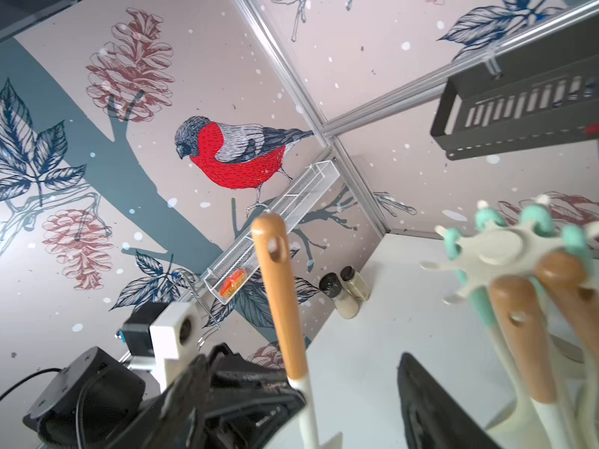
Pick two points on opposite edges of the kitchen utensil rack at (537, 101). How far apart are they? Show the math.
True span ≈ 14.2 cm
Edges: (532, 41), (550, 145)
Apparent span = √((550 − 532)² + (145 − 41)²) = 106 px
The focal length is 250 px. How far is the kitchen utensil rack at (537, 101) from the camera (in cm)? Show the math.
Depth = focal length × true span ÷ apparent span = 250 × 14.2 ÷ 106 = 33.5 cm
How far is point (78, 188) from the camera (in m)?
0.53
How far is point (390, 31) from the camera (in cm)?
50.9
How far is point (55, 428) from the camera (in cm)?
20.9
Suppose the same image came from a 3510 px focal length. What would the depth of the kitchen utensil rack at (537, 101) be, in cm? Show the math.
Depth = focal length × true span ÷ apparent span = 3510 × 14.2 ÷ 106 = 470.2 cm
